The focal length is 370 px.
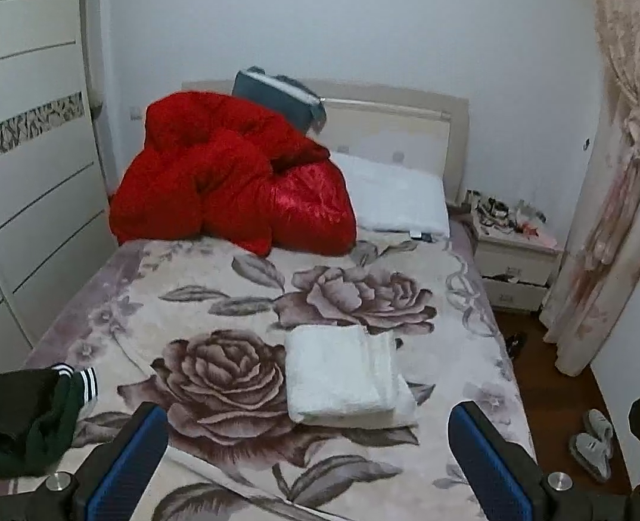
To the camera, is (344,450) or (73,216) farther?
(73,216)

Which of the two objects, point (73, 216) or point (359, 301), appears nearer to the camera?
point (359, 301)

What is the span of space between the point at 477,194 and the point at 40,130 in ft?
7.181

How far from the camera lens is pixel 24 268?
1337mm

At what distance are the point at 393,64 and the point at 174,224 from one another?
1197 mm

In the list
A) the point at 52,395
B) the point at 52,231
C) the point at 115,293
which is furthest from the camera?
the point at 52,231

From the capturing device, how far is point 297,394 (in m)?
0.727

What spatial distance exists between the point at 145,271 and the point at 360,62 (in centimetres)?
129.2

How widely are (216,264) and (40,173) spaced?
1089 mm

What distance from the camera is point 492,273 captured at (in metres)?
1.627

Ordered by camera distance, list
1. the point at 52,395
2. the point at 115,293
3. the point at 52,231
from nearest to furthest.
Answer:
the point at 52,395 → the point at 115,293 → the point at 52,231

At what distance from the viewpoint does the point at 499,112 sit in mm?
1544

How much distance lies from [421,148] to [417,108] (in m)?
0.191

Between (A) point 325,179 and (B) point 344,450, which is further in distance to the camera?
(A) point 325,179

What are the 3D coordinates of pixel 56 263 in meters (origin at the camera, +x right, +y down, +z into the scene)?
(-1.372, -0.025, 1.575)

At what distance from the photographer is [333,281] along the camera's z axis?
3.970 feet

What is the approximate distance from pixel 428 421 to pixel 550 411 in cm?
92.0

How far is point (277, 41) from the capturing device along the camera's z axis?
1.520 meters

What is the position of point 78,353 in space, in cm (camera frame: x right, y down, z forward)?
(-70.4, 25.4, 88.3)

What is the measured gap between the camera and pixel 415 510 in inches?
22.62

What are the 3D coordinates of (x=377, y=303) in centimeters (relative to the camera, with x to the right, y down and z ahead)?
(18.0, 13.2, 113.4)

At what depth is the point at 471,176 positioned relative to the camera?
1.737 m

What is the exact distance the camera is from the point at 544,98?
145.9 centimetres
